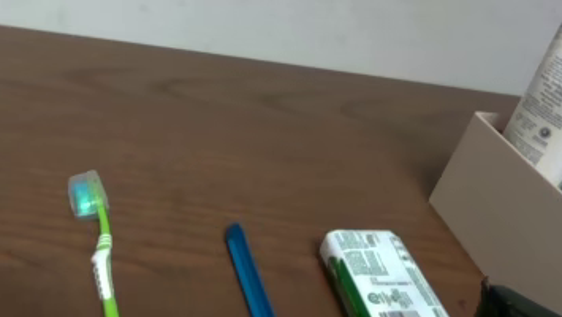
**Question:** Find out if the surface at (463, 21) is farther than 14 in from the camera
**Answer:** Yes

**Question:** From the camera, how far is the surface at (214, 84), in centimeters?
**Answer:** 54.7 cm or so.

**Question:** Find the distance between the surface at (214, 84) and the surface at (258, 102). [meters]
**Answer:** I'd say 0.053 m.

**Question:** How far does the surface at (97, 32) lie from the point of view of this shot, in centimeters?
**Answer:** The surface at (97, 32) sits about 56.3 cm away.

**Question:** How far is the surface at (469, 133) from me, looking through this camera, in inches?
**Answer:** I'd say 16.7 in.

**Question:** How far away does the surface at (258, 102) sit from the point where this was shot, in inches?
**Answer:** 21.2 in or so.

